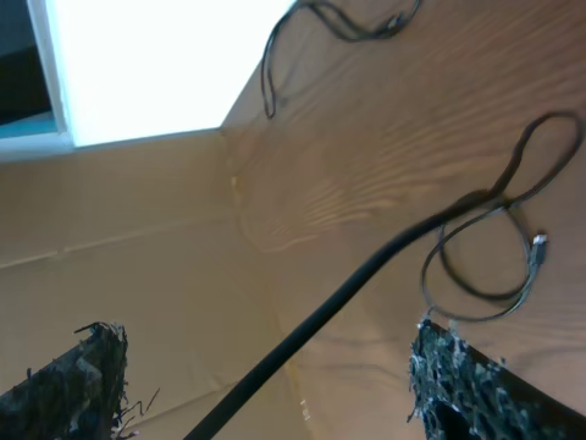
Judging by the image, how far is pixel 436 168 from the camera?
1.523ft

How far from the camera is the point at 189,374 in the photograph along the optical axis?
0.851 m

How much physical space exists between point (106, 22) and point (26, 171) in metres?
0.437

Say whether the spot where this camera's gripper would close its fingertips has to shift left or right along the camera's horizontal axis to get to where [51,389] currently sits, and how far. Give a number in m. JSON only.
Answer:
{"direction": "left", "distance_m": 0.032}

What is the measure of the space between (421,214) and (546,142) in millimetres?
162

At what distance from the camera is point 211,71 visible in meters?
0.739

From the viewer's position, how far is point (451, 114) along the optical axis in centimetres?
43.2

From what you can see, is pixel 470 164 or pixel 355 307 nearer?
pixel 470 164

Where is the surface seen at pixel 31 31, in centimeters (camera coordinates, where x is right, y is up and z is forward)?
(-43.6, 31.5, 61.7)

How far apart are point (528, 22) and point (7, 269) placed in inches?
35.59

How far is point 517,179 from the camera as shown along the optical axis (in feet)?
1.277

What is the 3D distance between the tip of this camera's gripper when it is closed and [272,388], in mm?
904

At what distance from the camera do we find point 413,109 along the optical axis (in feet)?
1.549

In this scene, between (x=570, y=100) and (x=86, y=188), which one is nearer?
(x=570, y=100)

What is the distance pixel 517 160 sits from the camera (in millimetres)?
385

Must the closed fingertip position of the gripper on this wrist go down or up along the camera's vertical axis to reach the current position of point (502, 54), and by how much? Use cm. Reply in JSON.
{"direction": "up", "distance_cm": 18.5}

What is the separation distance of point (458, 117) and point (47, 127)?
828 mm

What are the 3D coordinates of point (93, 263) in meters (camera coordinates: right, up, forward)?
(-0.428, -0.093, 0.814)

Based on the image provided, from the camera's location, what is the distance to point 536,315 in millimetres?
405

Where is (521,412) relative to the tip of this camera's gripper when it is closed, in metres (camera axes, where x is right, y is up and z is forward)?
(0.042, 0.006, -0.034)

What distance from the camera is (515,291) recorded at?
0.417m

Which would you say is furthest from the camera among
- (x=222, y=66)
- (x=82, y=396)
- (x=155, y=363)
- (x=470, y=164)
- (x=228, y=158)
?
(x=228, y=158)

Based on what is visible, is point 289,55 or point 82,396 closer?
point 82,396

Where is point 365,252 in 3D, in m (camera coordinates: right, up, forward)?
(0.108, -0.049, 0.608)

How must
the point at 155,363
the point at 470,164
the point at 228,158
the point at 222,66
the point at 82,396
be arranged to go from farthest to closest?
1. the point at 228,158
2. the point at 155,363
3. the point at 222,66
4. the point at 470,164
5. the point at 82,396

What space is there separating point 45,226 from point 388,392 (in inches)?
28.88

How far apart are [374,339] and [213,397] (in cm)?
42.7
